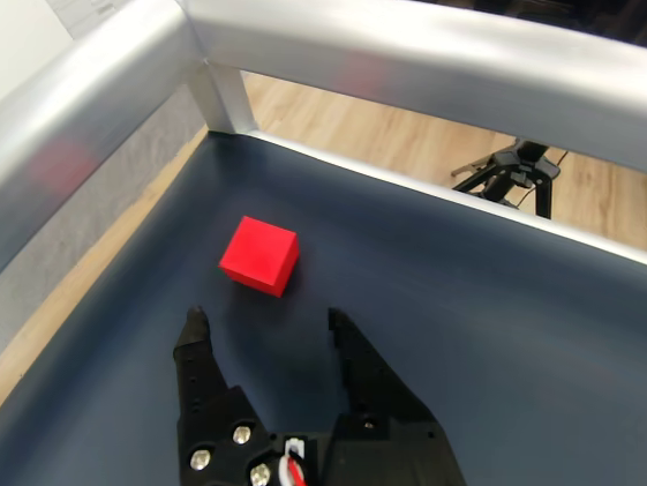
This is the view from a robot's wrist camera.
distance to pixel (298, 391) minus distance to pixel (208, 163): -6.6 cm
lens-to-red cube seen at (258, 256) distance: 15.4 cm
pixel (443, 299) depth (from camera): 16.7 cm
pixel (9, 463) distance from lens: 13.6 cm
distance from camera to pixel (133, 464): 13.7 cm
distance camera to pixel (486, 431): 14.1 cm
